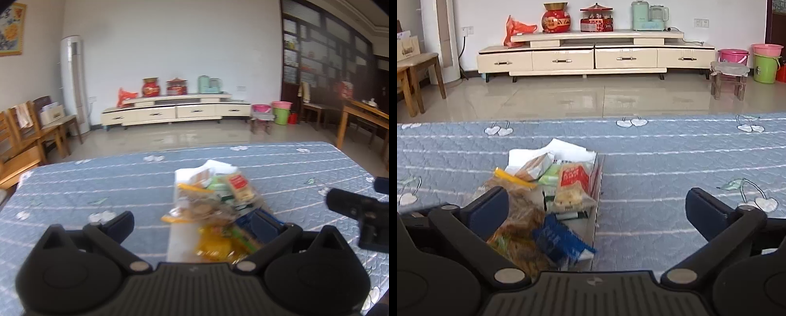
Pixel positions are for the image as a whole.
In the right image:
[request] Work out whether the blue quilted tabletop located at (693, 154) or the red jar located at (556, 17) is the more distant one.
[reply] the red jar
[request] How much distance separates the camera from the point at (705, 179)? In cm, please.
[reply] 41.6 centimetres
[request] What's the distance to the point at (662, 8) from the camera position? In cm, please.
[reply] 230.5 centimetres
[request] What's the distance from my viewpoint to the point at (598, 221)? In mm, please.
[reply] 355 millimetres
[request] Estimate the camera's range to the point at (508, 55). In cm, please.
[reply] 245.8 centimetres
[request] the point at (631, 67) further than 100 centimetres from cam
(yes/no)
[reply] yes
